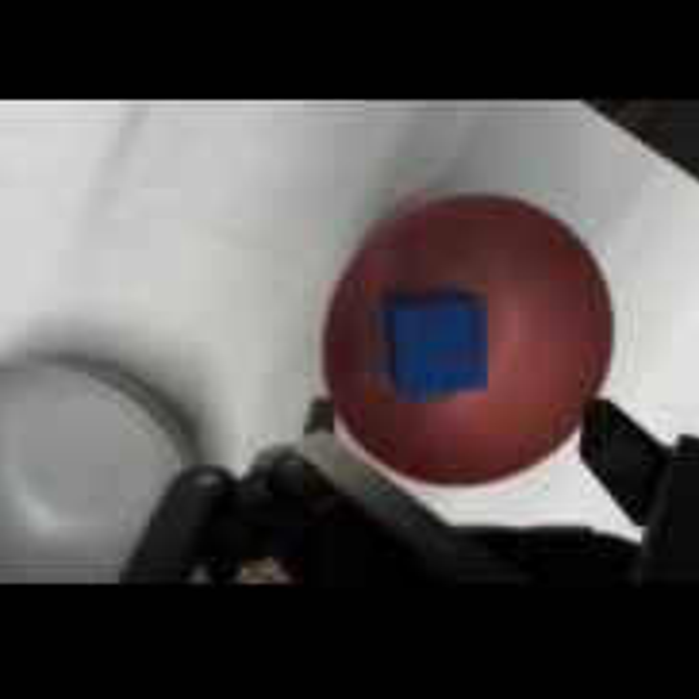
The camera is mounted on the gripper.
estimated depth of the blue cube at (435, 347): 11.0 in.
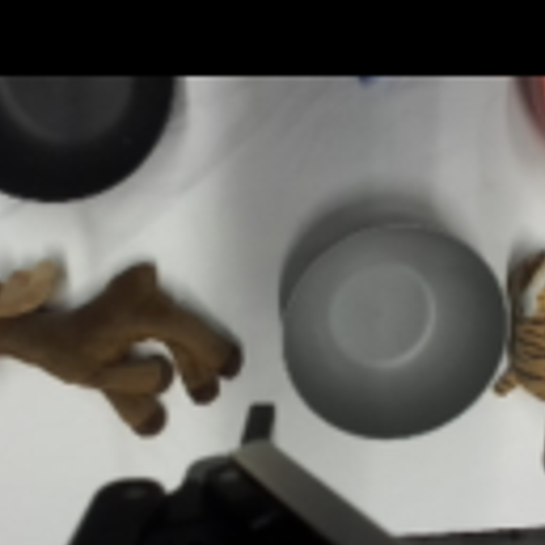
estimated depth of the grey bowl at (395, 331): 17.1 in.
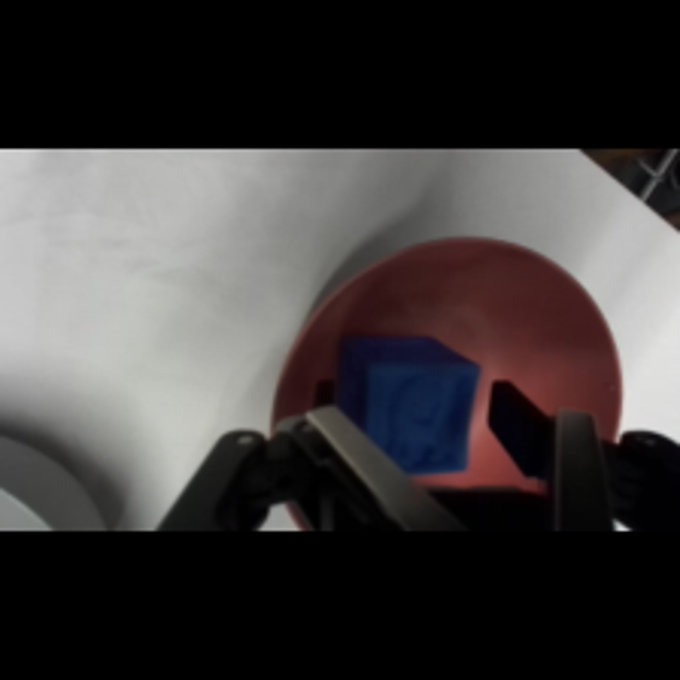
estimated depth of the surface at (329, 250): 8.2 in.
